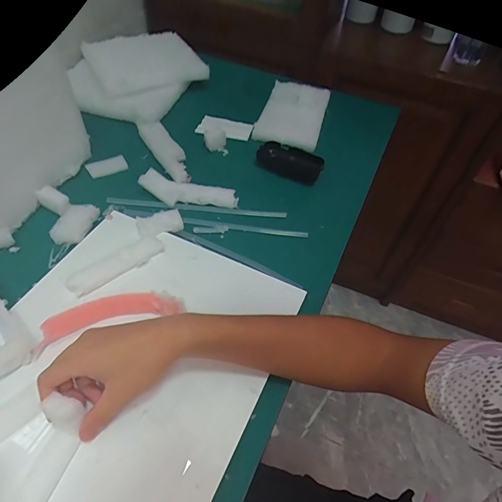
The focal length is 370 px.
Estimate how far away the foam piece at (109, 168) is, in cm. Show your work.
Edges: (88, 172), (126, 161)
Actual size ≈ 6.4 cm
Size in the image = √((126 - 88)² + (172 - 161)²) = 40 px
Depth = focal length × actual size / size in the image = 370 × 6.4 / 40 = 59.2 cm
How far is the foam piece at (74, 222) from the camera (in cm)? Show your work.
Edges: (90, 204), (58, 244)
Actual size ≈ 7.0 cm
Size in the image = √((90 - 58)² + (244 - 204)²) = 51 px
Depth = focal length × actual size / size in the image = 370 × 7.0 / 51 = 50.8 cm
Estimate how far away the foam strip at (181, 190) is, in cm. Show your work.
Edges: (137, 181), (236, 207)
Actual size ≈ 15.3 cm
Size in the image = √((236 - 137)² + (207 - 181)²) = 102 px
Depth = focal length × actual size / size in the image = 370 × 15.3 / 102 = 55.5 cm
